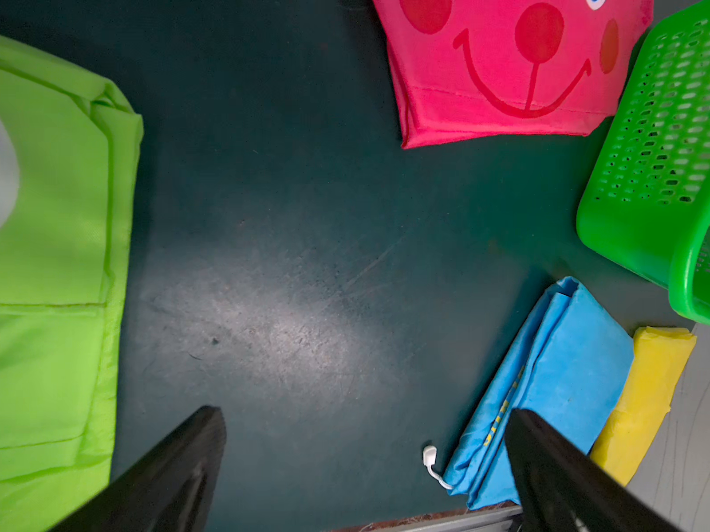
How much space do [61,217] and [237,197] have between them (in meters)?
0.064

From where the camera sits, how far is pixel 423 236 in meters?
0.208

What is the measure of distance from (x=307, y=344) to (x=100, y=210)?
0.399 feet

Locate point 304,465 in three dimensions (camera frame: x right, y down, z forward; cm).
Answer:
(-3.6, 13.6, 22.1)

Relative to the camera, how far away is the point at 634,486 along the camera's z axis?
593 mm

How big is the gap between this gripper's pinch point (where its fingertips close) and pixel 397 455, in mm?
201

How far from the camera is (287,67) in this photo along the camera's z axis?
0.477 feet

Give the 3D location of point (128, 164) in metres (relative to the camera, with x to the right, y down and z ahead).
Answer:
(-0.088, -0.037, 0.119)

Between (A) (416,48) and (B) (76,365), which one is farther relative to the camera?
(A) (416,48)

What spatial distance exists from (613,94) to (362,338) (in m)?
0.283

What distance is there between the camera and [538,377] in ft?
0.926

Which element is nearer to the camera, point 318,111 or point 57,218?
point 57,218

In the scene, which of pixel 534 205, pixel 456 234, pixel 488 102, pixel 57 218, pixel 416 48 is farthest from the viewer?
pixel 534 205

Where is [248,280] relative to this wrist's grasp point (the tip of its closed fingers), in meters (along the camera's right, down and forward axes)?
(-0.063, -0.041, 0.071)

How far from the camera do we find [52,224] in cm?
11.1

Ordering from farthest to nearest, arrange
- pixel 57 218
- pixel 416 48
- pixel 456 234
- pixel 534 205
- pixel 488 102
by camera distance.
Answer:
1. pixel 534 205
2. pixel 456 234
3. pixel 488 102
4. pixel 416 48
5. pixel 57 218

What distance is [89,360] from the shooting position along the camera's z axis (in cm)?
12.8

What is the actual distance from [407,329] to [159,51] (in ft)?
0.667

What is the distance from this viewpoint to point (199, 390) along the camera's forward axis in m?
0.174

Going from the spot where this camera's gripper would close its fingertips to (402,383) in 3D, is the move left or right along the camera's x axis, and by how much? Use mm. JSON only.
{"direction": "right", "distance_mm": 35}

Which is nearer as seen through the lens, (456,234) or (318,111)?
(318,111)

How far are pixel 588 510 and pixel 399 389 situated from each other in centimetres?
18.4

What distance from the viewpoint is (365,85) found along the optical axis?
16.3 cm

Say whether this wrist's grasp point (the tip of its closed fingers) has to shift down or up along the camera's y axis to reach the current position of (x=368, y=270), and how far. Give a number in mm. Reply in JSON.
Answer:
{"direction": "up", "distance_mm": 46}

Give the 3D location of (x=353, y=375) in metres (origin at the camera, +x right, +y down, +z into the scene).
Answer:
(0.000, 0.074, 0.217)

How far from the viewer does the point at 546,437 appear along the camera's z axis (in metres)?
0.077
